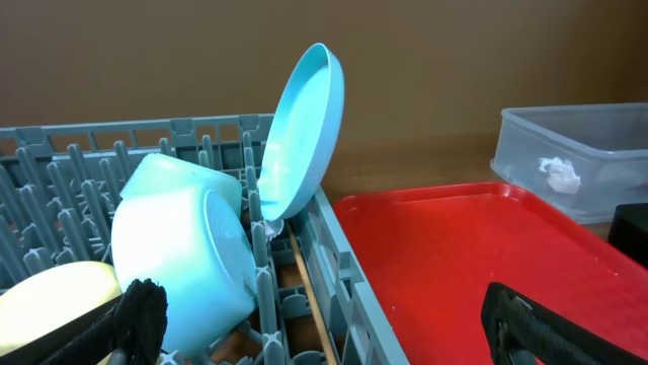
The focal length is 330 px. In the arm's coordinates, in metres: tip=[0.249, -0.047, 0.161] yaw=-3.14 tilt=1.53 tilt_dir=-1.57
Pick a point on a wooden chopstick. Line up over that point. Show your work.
Wooden chopstick: pixel (309, 294)
Where the gripper would land: below the image
Gap right in the image: about -0.009 m
Gap up in the image: about 0.142 m
Image right, in the arm's axes = (cos(yaw), sin(yaw)) = (cos(-3.14), sin(-3.14)) = (-1.000, -0.002)
Image up, in the arm's axes = (-sin(yaw), cos(yaw)) = (0.002, -1.000)
Move = gap right * image right + gap up * image up = -0.009 * (-1.000, -0.002) + 0.142 * (0.002, -1.000) = (0.009, -0.142) m
Target = tip + move = (0.249, -0.047) + (0.009, -0.142) = (0.258, -0.189) m
Distance to move = sqrt(0.009^2 + (-0.142)^2) = 0.142 m
Lined up before the move (within 0.02 m)? 0.142 >= 0.02, so no
